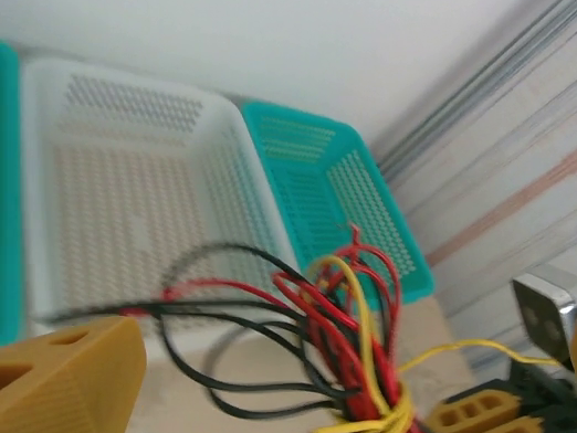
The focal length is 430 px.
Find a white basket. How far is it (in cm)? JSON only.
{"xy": [144, 170], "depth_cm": 58.4}
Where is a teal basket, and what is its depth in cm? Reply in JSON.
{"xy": [327, 183], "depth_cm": 83.6}
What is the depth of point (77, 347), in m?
0.08
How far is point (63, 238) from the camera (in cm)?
46.3
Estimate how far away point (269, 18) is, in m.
0.67
